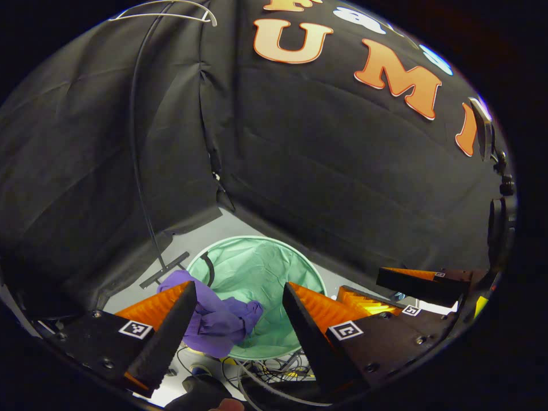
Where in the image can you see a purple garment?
(214, 319)

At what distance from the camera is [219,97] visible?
27.31 inches

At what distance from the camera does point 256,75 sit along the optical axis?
0.567 meters

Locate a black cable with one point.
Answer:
(133, 142)

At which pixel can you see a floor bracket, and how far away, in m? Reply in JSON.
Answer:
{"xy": [164, 269], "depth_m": 0.721}

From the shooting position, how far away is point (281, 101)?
0.616 m

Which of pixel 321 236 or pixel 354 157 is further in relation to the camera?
pixel 321 236

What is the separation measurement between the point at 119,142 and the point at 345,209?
38.12 inches

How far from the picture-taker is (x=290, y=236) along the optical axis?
40.62 inches

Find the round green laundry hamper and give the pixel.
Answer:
(272, 268)

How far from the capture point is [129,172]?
52.1 centimetres

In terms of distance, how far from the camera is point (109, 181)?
43.5cm

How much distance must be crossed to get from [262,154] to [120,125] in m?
0.607

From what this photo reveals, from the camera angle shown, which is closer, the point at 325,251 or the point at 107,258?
the point at 107,258

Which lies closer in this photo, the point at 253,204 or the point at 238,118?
the point at 238,118

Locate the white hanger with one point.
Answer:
(166, 12)

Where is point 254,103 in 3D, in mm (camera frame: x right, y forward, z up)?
(-63, 658, 489)

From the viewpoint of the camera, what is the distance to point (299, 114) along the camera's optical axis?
24.69 inches

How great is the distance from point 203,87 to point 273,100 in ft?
1.194

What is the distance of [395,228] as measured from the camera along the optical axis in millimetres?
754

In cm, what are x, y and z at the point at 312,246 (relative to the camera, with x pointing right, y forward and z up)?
(23.0, 102.3, -26.5)

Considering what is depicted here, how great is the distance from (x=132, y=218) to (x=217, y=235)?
0.451m
